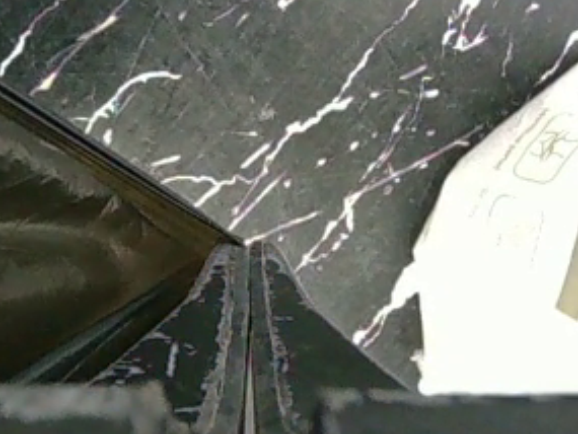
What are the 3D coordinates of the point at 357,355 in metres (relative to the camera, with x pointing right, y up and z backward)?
(0.008, -0.016, -0.093)

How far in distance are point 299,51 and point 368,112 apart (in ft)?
0.095

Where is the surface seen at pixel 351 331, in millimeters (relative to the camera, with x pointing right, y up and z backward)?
(19, -34, -245)

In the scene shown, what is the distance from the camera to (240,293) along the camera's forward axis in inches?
4.61

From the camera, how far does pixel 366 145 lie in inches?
8.72

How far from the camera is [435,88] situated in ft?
0.742

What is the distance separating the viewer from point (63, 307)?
18.8cm

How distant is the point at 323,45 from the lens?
203 millimetres

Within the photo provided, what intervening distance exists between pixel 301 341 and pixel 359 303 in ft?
0.485

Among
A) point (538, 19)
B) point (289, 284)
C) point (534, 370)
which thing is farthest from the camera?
point (538, 19)

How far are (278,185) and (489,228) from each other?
0.059m

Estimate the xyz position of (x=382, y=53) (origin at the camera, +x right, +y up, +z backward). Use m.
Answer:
(0.025, 0.044, -0.213)

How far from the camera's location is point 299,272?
0.227 m

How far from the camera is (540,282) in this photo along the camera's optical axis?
0.207 meters

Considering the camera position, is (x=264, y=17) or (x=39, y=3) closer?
(x=39, y=3)

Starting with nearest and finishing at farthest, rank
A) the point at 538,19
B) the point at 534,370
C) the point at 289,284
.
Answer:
1. the point at 289,284
2. the point at 534,370
3. the point at 538,19

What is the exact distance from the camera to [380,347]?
254mm

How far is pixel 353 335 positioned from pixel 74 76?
0.390 feet

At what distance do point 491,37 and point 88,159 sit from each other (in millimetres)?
122

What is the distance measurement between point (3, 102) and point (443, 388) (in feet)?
0.512

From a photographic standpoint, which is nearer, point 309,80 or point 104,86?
point 104,86

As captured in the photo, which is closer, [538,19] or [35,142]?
[35,142]

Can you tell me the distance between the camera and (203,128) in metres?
0.196
